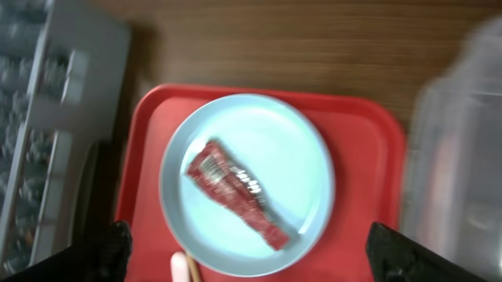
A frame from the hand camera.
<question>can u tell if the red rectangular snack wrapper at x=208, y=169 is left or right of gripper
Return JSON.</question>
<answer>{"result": "left"}</answer>
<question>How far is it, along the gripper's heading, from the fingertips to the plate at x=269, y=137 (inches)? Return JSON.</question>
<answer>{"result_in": 6.8}</answer>
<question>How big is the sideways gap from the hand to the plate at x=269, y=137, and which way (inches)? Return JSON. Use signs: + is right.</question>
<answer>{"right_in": 0.8}</answer>
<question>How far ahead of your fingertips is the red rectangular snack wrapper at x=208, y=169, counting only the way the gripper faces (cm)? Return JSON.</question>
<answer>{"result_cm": 16.9}</answer>
